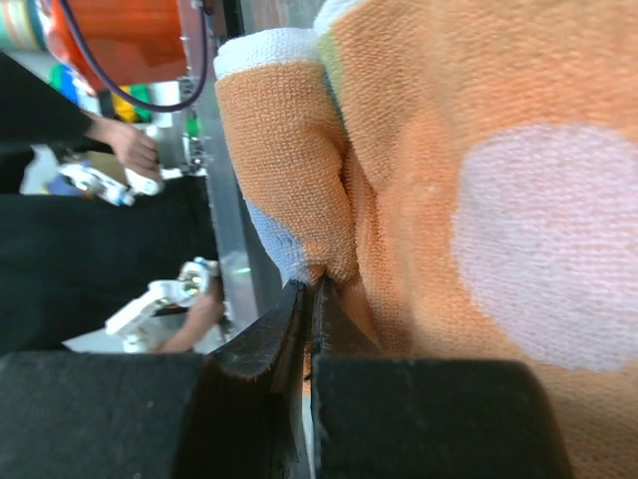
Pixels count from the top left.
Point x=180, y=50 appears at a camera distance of 40.5 inches.
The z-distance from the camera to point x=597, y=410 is 2.6 inches.
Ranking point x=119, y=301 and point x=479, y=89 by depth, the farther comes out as point x=119, y=301.
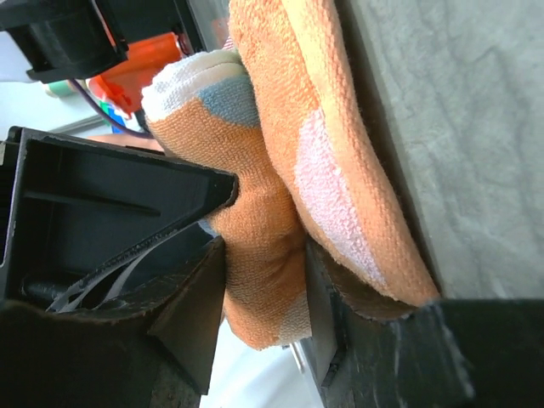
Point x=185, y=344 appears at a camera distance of 3.1 inches.
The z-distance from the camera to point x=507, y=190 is 1.7 inches.
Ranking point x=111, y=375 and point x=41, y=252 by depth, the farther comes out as point x=41, y=252.
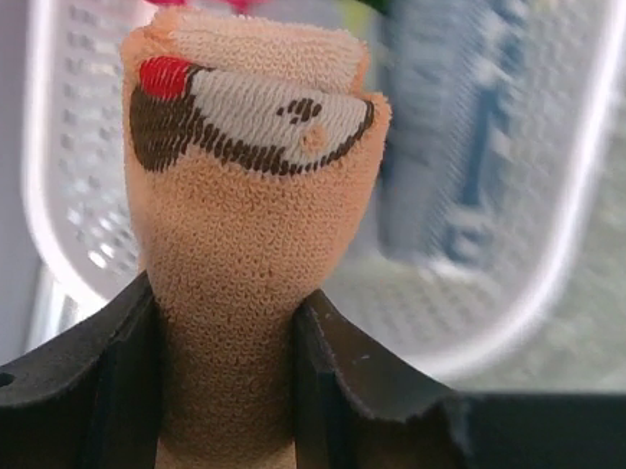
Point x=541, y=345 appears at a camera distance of 13.9 inches.
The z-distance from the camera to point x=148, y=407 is 4.4 inches.
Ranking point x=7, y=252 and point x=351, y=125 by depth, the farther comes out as point x=7, y=252.
